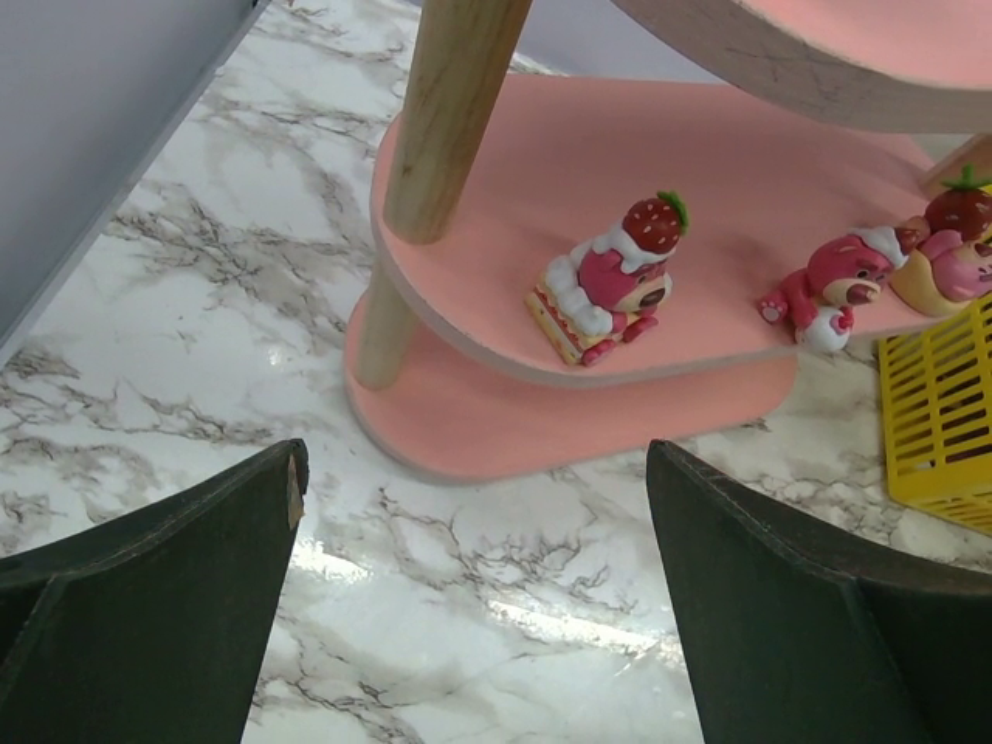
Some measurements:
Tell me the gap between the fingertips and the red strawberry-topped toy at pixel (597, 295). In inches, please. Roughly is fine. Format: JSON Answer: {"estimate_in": 4}
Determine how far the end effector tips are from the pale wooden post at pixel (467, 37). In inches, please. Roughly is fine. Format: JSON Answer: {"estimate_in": 5}
